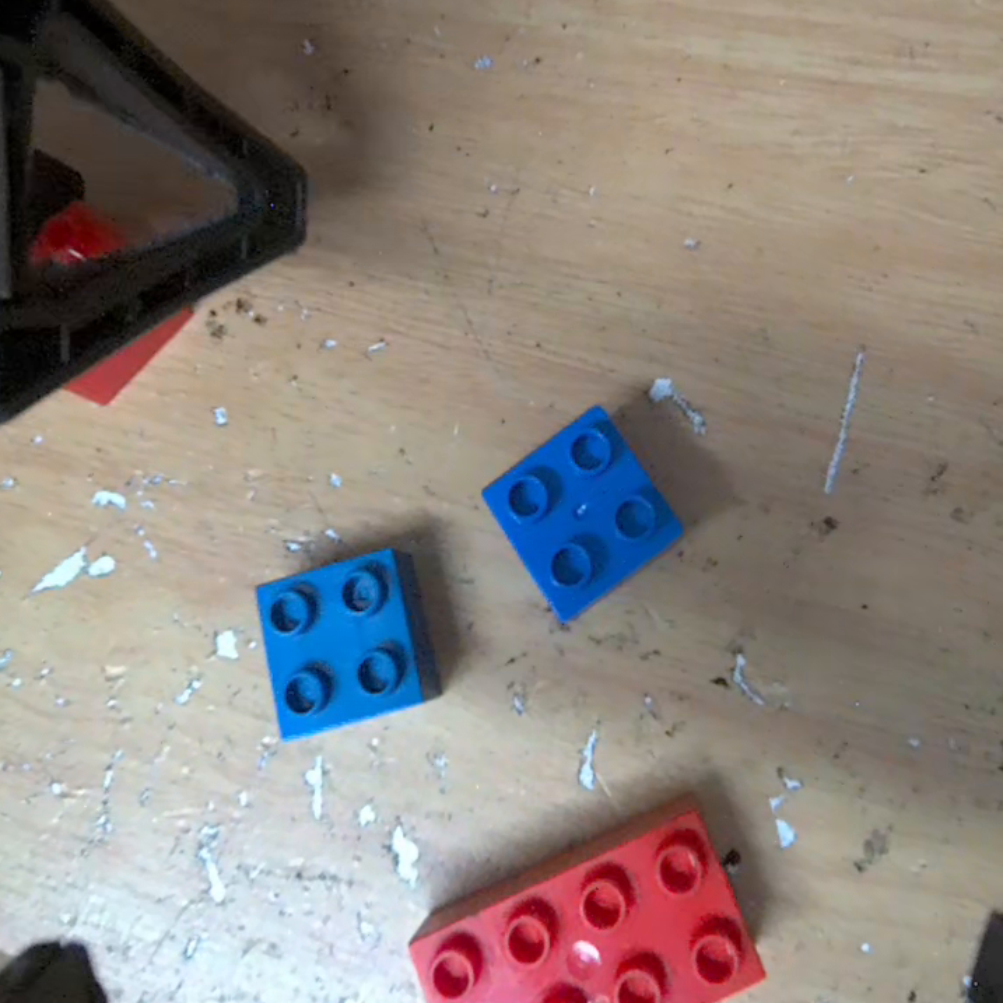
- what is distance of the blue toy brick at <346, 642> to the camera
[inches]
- roughly 7.7 inches
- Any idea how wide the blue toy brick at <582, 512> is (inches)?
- roughly 1.2 inches
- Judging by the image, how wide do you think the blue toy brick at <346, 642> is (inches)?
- roughly 1.3 inches
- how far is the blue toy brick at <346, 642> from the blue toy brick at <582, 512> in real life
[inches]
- roughly 2.2 inches
